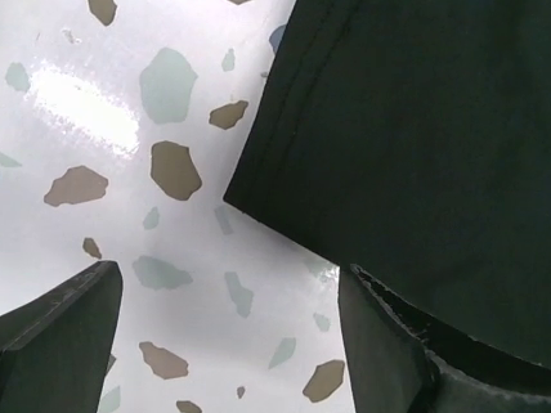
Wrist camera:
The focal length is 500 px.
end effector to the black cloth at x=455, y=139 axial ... 4.3 cm
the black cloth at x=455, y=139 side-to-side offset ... 7.4 cm to the right
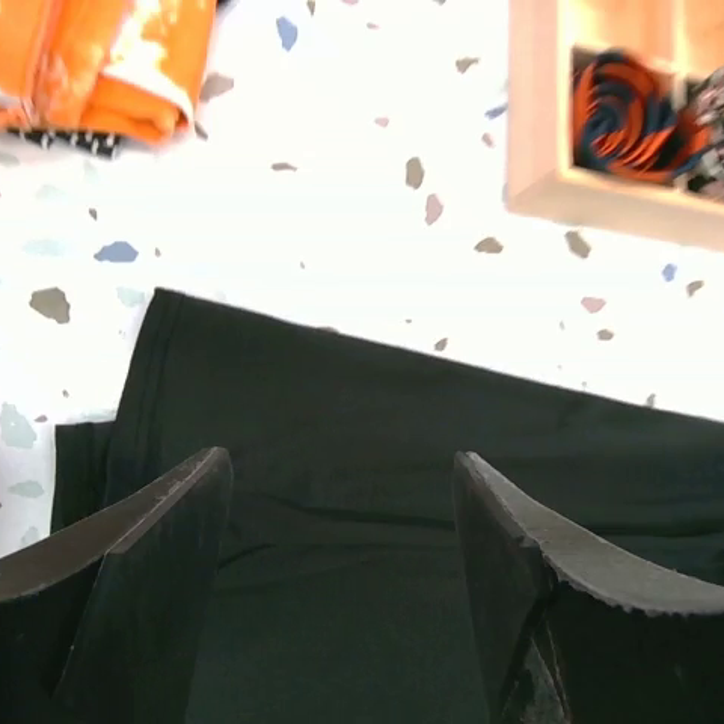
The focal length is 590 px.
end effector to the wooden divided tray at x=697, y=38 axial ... 32.6 cm
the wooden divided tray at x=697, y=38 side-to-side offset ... 22.0 cm to the right
